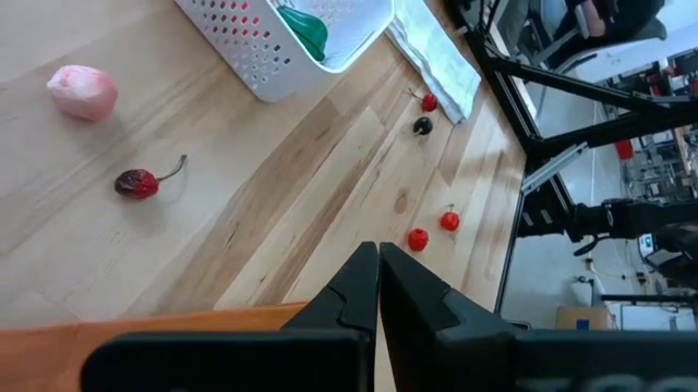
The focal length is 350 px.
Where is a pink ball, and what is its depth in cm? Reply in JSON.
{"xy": [81, 86], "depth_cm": 19.3}
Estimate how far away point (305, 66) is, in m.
0.247
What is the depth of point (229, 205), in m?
0.268
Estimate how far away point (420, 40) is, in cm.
50.3
